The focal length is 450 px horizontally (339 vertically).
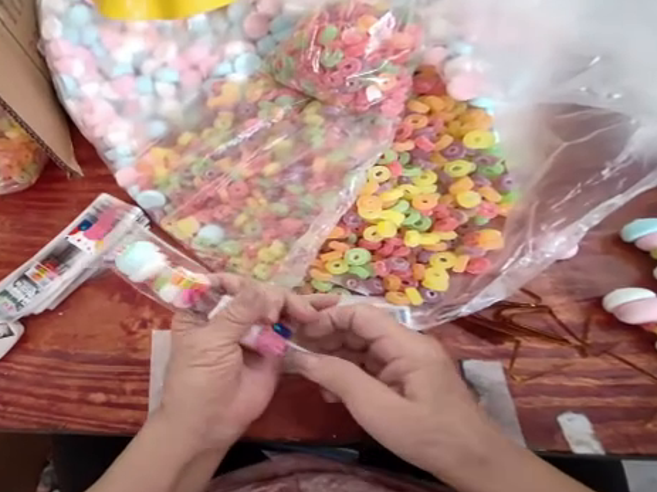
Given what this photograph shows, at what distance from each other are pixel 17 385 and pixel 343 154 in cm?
37.6

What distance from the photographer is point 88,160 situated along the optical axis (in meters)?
0.449

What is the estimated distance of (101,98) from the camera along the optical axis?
0.416 meters

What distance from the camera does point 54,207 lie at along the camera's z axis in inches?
16.44

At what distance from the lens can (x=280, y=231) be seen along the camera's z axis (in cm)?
37.6

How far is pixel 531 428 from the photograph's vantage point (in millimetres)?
338

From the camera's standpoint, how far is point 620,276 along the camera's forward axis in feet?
1.322

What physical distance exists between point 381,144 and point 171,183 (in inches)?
7.22

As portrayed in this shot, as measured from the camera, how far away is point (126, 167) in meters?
0.409

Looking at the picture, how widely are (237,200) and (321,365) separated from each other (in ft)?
0.672

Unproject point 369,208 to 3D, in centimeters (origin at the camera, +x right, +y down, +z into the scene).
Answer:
(2.7, -3.8, 37.6)

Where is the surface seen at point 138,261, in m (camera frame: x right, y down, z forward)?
(-0.110, 0.011, 0.245)

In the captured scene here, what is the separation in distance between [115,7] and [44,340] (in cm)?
41.8

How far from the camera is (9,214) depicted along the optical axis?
0.412m

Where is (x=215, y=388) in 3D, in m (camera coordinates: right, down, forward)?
(-0.060, 0.103, 0.234)

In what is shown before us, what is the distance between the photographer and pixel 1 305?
33.2 cm
